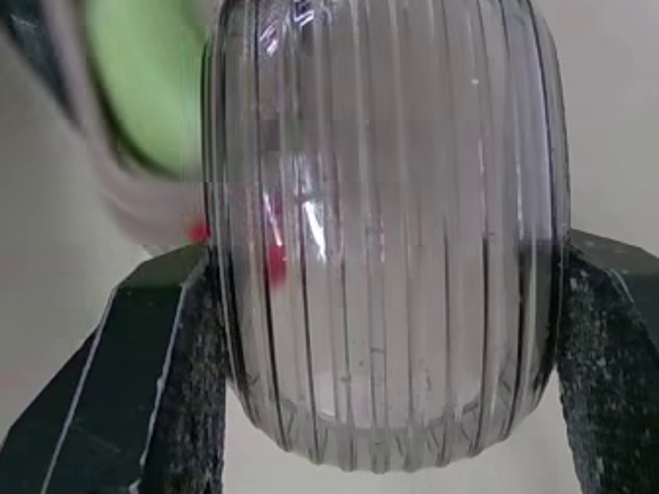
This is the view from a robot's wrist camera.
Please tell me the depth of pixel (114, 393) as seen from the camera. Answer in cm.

approximately 6.6 centimetres

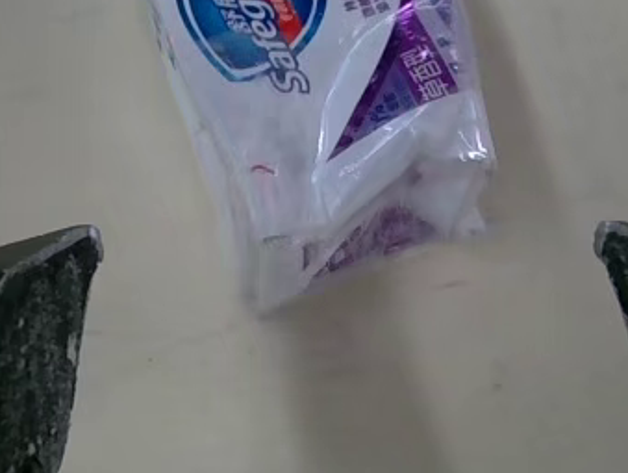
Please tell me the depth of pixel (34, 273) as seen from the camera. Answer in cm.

approximately 7.8 centimetres

